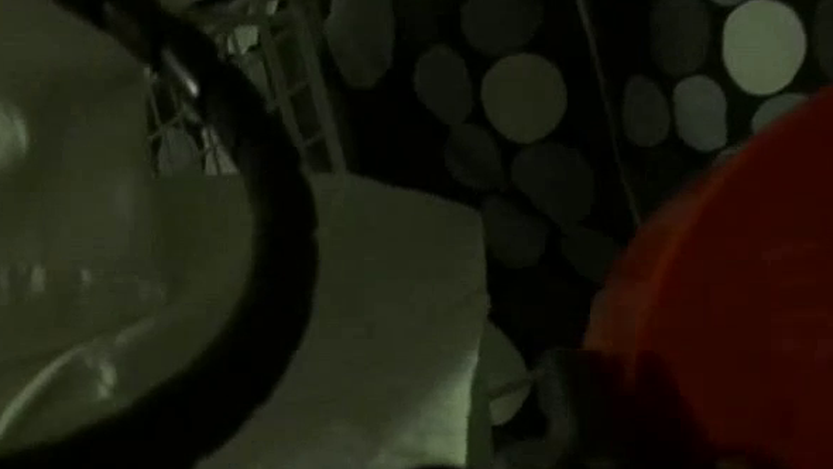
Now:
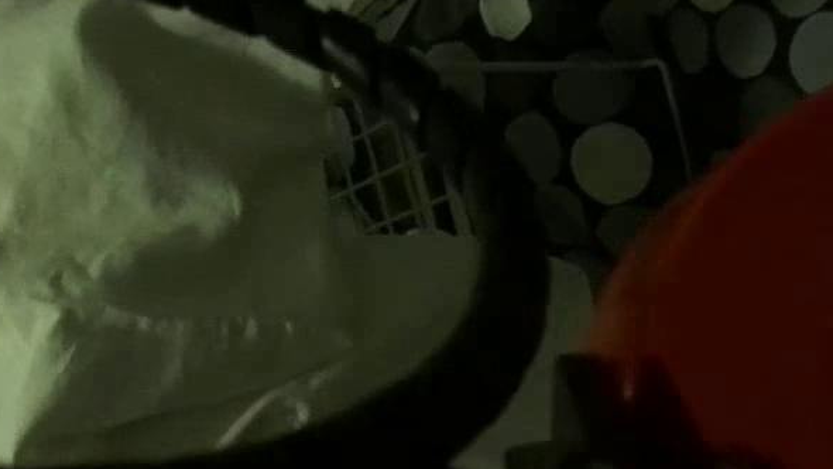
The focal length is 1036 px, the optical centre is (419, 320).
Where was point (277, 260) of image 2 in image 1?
[77, 199]
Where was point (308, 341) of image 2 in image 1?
[113, 290]
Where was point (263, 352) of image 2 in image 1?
[55, 303]
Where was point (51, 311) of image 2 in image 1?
out of view
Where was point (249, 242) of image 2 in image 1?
[40, 178]
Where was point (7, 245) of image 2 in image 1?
out of view
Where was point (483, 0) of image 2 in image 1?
out of view
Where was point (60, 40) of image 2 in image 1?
out of view
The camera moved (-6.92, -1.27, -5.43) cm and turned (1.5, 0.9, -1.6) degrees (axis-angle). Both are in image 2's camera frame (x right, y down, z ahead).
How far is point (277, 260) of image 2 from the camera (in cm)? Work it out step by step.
Same point in image 1: (77, 199)
Lens distortion: small
With the camera's turn undone = (77, 199) rotated by (-1.5, -0.9, 1.6) degrees = (63, 216)
Disparity in x = 63 - 277 = -214 px
Pixels from centre = 63 - 419 = -356 px
Depth = (focal length · move right - pixels from centre · move ahead) / disparity = (1036 · (-6.92) - (-356) · (-5.43)) / (-214) = (-7169.12 - 1933.08) / (-214) = -9102.2 / (-214) = 42.5 cm
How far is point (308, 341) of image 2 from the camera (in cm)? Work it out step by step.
Same point in image 1: (113, 290)
Lens distortion: small
With the camera's turn undone = (113, 290) rotated by (-1.5, -0.9, 1.6) degrees = (96, 308)
Disparity in x = 96 - 308 = -212 px
Pixels from centre = 96 - 419 = -323 px
Depth = (focal length · move right - pixels from centre · move ahead) / disparity = (1036 · (-6.92) - (-323) · (-5.43)) / (-212) = (-7169.12 - 1753.89) / (-212) = -8923.01 / (-212) = 42.1 cm
